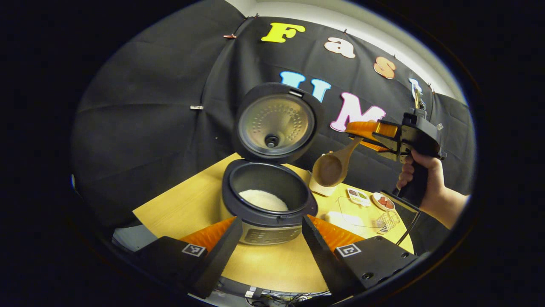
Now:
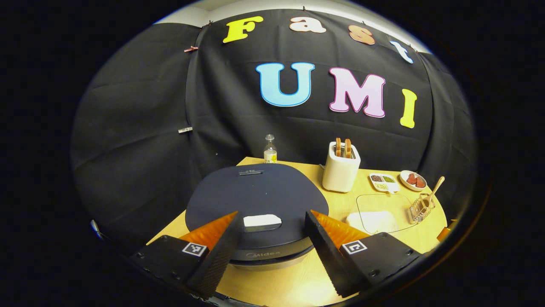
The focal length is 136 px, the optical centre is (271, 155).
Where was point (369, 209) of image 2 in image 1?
[345, 213]
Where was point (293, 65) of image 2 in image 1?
[313, 81]
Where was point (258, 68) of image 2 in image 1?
[282, 73]
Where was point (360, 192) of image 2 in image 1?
[337, 199]
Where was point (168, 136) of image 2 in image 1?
[179, 108]
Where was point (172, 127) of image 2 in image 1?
[186, 101]
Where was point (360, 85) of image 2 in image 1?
[362, 113]
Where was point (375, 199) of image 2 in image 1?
[349, 207]
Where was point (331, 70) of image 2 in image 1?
[343, 93]
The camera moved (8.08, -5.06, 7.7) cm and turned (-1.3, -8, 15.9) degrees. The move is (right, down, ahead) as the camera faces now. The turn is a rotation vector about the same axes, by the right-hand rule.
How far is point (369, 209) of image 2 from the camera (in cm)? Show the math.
In image 1: (345, 213)
Lens distortion: too large to triangulate
Depth ≈ 35.3 cm
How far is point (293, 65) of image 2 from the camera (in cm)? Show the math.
In image 1: (313, 81)
Lens distortion: too large to triangulate
Depth ≈ 58.4 cm
